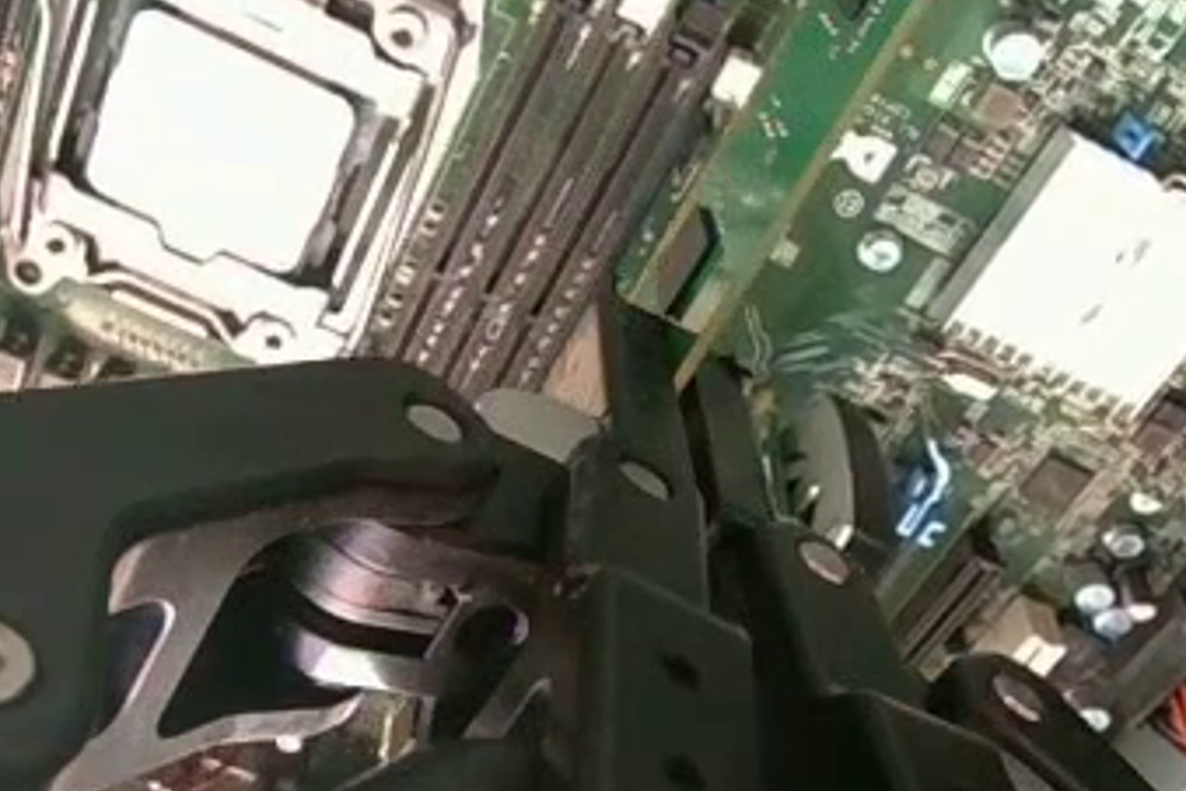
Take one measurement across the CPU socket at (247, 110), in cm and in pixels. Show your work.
True span ≈ 7.6 cm
Edge pixels: (36, 18), (424, 188)
Span in the image = √((424 − 36)² + (188 − 18)²) = 424 px
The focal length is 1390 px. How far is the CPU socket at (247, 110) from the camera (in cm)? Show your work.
Distance = focal length × true span ÷ span in the image = 1390 × 7.6 ÷ 424 = 24.9 cm
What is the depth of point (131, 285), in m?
0.28
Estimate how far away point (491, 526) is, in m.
0.12
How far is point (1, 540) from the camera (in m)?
0.08
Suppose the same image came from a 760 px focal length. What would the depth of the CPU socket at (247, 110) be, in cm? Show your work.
Distance = focal length × true span ÷ span in the image = 760 × 7.6 ÷ 424 = 13.6 cm
